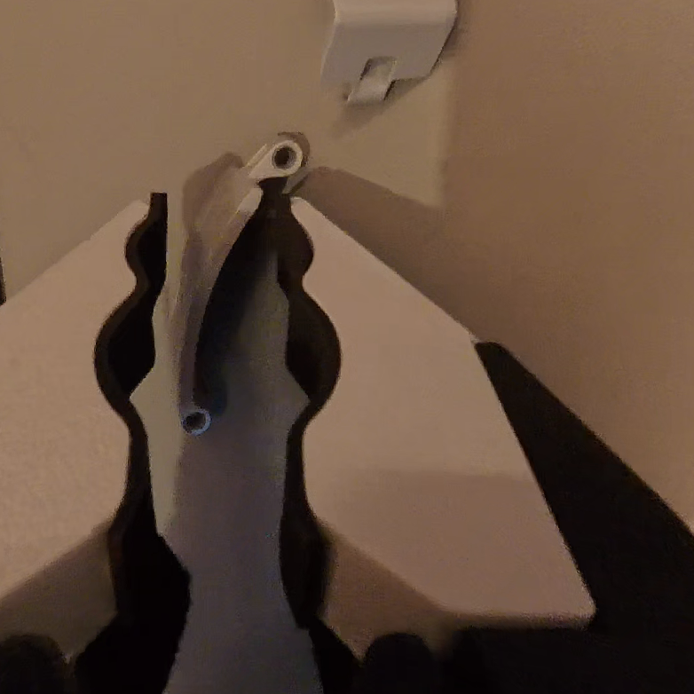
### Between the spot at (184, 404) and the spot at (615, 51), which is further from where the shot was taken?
The spot at (184, 404)

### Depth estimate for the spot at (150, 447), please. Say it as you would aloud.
Eighteen centimetres

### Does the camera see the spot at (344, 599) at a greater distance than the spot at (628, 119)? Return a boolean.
False

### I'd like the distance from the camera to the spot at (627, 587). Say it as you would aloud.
Seven centimetres

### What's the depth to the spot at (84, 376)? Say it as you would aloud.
Eight centimetres

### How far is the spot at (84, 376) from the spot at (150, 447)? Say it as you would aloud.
Ten centimetres

